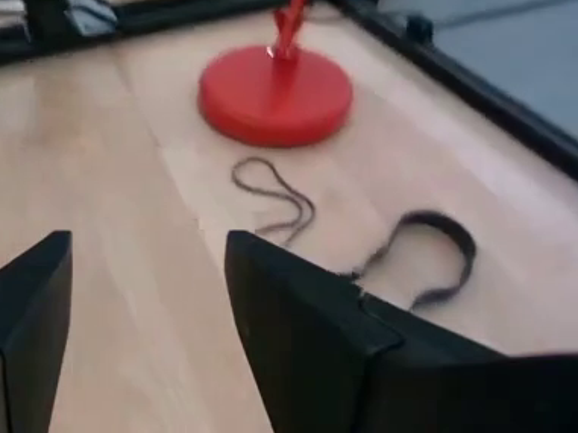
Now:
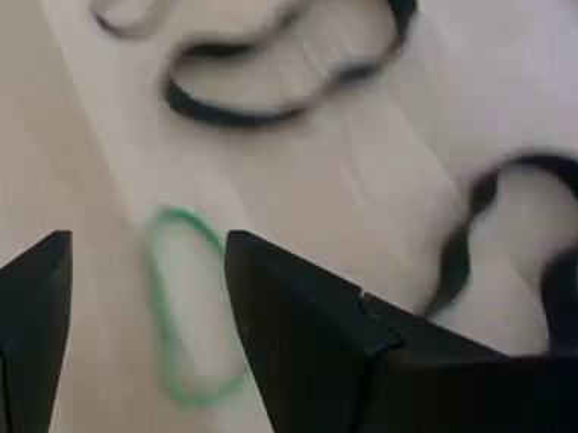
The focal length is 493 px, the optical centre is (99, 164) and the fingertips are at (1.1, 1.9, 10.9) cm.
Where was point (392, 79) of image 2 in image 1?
[465, 302]
